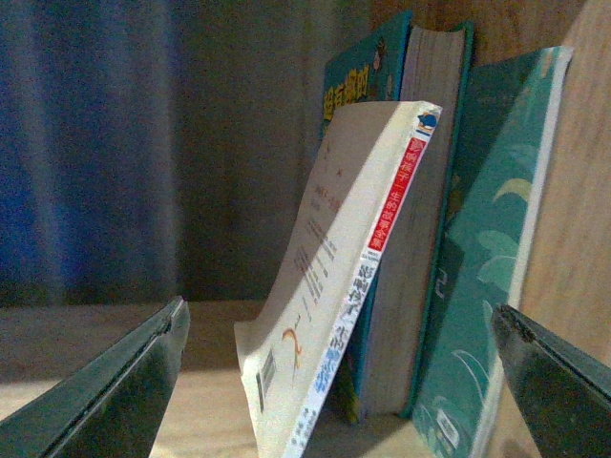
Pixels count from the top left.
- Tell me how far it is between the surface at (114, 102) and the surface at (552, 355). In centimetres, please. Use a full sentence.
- The segment joining the surface at (114, 102) and the surface at (552, 355) has a length of 47.4 centimetres.
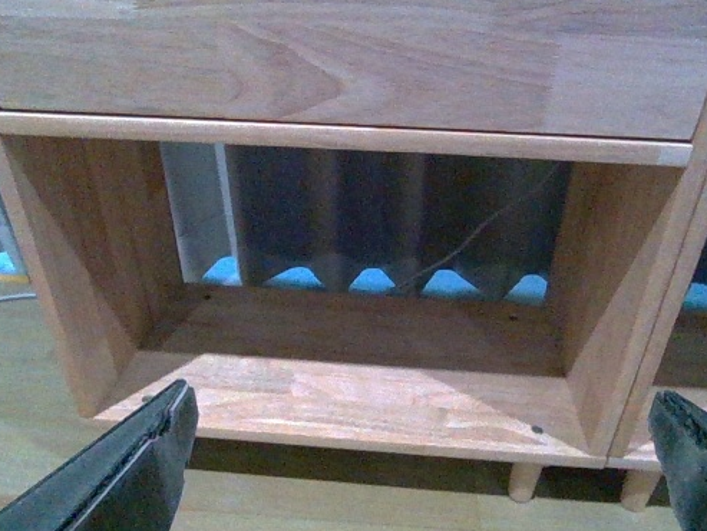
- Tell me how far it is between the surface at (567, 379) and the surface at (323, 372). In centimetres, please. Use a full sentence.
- The segment joining the surface at (567, 379) and the surface at (323, 372) has a length of 30.2 centimetres.
